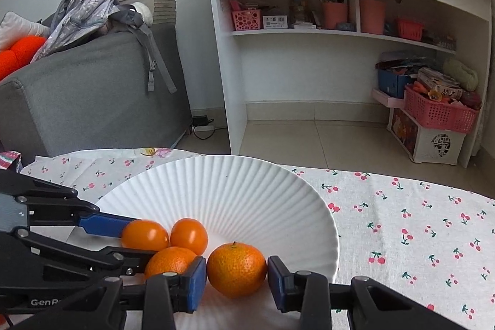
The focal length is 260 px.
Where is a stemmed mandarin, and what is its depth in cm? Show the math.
Position in the image: (237, 269)
Endpoints: (232, 243), (241, 297)
Span in the image = √((241 - 232)² + (297 - 243)²) = 55 px
Real span ≈ 3.1 cm
Distance = focal length · real span / span in the image = 260 · 3.1 / 55 = 14.7 cm
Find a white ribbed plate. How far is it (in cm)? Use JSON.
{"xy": [239, 191], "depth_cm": 23.4}
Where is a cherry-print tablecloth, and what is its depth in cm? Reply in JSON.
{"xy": [415, 230], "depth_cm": 19.8}
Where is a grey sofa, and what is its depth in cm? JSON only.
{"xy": [79, 96], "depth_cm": 47.9}
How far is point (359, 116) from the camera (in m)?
1.122
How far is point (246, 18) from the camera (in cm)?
80.1
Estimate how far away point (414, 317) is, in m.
0.056
